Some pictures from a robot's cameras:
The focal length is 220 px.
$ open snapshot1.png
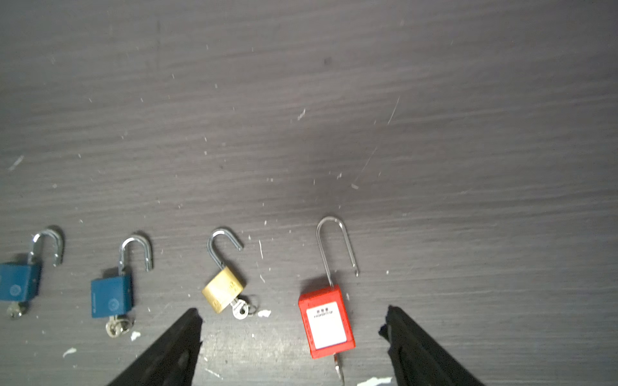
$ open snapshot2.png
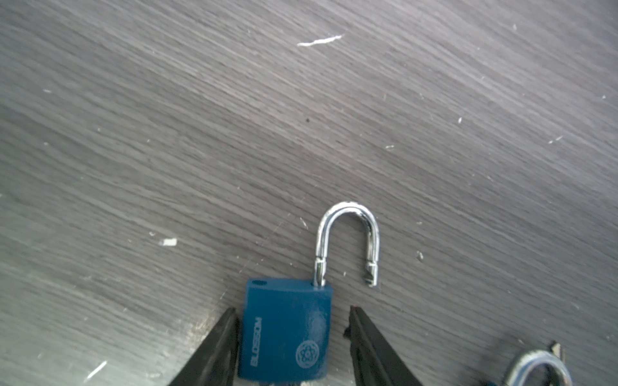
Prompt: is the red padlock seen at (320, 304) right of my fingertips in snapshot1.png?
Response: yes

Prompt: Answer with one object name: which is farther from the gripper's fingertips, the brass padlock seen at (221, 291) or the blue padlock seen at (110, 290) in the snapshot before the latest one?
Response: the blue padlock

